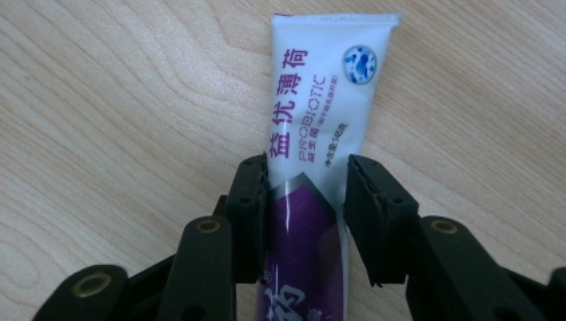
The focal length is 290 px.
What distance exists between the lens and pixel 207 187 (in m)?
0.115

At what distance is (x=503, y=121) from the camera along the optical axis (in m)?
0.119

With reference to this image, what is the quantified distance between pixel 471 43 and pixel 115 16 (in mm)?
151

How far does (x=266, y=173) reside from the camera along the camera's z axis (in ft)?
0.293

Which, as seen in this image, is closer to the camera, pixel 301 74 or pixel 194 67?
pixel 301 74

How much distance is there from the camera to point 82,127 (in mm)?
117

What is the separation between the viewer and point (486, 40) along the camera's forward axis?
12.1 centimetres

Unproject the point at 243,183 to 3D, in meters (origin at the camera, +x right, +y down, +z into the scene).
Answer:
(-0.010, 0.006, 0.078)

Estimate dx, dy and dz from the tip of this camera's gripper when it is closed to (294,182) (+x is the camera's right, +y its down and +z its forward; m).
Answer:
(-0.005, 0.000, -0.027)

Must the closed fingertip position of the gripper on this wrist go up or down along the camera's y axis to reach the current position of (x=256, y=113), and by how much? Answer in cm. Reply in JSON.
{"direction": "up", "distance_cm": 2.6}

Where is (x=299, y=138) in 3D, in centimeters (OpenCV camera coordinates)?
(0.5, -0.7, 8.8)

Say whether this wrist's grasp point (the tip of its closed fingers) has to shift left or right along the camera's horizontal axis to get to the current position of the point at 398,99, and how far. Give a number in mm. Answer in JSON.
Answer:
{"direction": "right", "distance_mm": 39}

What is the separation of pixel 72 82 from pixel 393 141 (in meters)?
0.135

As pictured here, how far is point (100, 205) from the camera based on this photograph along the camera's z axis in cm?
11.4

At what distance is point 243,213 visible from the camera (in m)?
0.070

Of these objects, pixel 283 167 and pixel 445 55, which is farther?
pixel 445 55

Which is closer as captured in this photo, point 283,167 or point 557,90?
point 283,167

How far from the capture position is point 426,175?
117mm

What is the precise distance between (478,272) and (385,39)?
0.219 ft

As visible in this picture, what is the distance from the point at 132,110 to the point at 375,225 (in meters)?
0.103

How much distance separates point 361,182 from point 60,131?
0.119m

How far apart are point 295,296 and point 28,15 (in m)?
0.155

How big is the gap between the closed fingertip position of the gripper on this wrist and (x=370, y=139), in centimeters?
3.1

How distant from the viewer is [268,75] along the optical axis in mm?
119

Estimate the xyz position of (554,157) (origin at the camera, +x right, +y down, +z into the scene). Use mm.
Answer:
(111, -1, 118)
